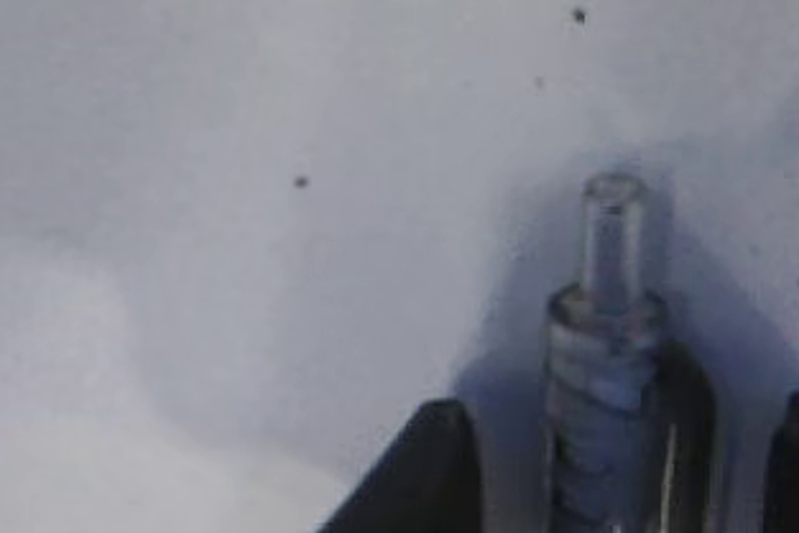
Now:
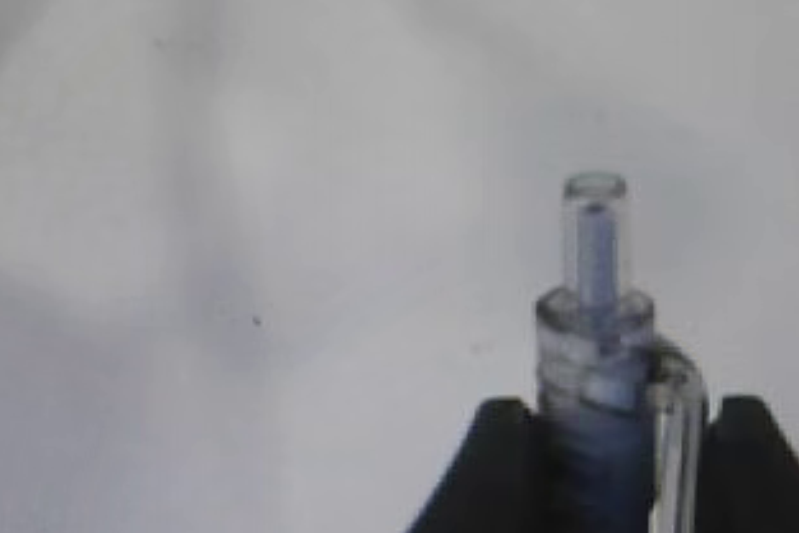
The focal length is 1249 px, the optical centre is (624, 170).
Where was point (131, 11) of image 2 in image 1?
out of view
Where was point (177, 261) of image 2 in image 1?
out of view
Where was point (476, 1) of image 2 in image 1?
out of view
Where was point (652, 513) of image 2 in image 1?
moved
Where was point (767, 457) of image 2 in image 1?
on the gripper
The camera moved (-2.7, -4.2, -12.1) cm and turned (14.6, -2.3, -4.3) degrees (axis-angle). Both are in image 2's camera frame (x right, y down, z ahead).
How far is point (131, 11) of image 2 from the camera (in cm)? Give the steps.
Match in image 1: out of view, so can't triangulate
Estimated depth ≈ 24.1 cm
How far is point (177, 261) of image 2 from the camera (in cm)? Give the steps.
Match in image 1: out of view, so can't triangulate
Estimated depth ≈ 24.4 cm
